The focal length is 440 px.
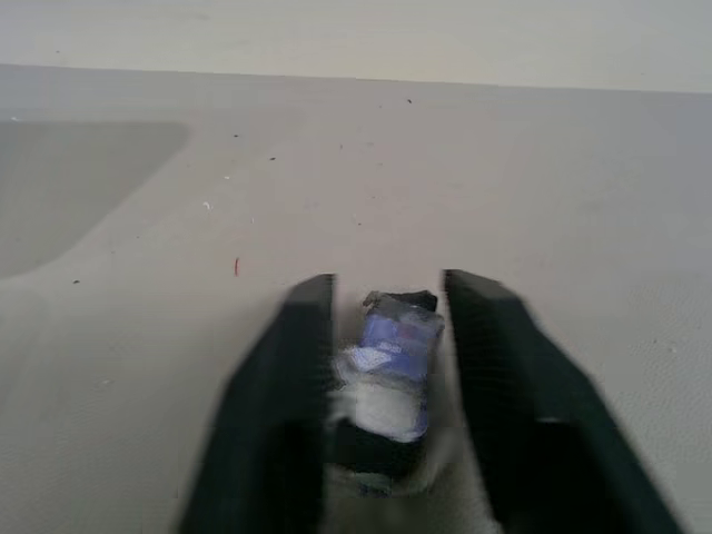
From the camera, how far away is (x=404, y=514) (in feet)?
0.263

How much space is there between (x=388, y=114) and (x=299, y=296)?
0.473ft

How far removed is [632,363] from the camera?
10.3cm

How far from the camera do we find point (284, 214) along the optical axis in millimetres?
145

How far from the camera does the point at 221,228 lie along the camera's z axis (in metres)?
0.139

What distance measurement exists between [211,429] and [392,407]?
0.032 m

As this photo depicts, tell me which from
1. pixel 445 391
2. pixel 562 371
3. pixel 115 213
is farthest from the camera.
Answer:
pixel 115 213

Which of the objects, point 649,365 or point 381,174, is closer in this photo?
point 649,365

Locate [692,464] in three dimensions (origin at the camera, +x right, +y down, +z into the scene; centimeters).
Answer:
(6.8, 3.9, 8.7)

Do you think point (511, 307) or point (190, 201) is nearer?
point (511, 307)

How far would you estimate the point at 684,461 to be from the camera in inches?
3.42

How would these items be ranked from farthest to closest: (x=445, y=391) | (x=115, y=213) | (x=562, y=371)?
(x=115, y=213) > (x=445, y=391) > (x=562, y=371)

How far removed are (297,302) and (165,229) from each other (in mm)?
73

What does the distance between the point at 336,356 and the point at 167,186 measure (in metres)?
0.103

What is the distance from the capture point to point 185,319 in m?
0.110

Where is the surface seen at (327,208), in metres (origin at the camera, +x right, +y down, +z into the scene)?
(-0.008, -0.020, 0.148)

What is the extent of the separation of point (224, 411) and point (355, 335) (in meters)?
0.044

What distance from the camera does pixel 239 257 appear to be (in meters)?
0.129

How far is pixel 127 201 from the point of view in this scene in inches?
5.81

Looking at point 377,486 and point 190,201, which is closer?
point 377,486

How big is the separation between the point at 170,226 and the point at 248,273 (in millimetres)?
35

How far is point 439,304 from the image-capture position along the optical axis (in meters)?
0.105

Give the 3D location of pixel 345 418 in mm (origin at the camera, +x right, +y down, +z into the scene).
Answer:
(-1, 27, 79)
